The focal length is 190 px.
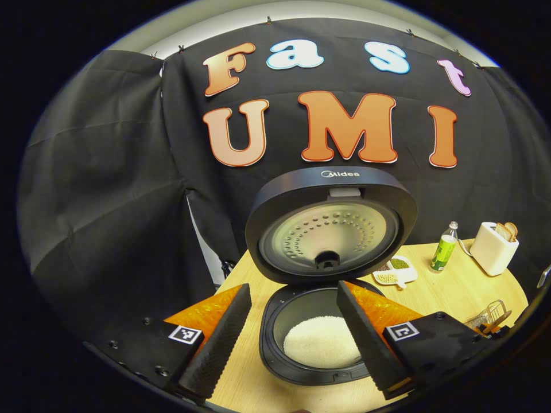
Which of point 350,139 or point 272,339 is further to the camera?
point 350,139

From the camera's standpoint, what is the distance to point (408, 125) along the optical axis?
0.480 m

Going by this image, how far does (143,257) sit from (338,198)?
80.4 cm

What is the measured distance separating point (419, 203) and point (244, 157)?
768mm

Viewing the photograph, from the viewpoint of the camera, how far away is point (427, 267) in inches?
17.94

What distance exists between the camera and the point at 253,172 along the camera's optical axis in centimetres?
76.9

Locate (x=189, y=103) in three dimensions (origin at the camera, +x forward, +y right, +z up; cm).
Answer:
(74.3, -46.2, 61.1)

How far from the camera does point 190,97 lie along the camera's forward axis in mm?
725

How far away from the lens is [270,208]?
0.622 feet

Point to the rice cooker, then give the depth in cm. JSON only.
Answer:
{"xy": [323, 345], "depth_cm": 25.7}

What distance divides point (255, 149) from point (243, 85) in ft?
1.122

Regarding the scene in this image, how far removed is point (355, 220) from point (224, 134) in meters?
0.732

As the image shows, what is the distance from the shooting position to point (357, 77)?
0.474m

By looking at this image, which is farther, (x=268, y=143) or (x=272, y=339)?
(x=268, y=143)

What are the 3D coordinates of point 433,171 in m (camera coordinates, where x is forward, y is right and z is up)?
(0.501, 0.602, 0.160)

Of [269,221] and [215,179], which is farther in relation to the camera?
[215,179]

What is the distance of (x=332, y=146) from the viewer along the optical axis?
0.617m

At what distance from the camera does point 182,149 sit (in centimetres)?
82.6
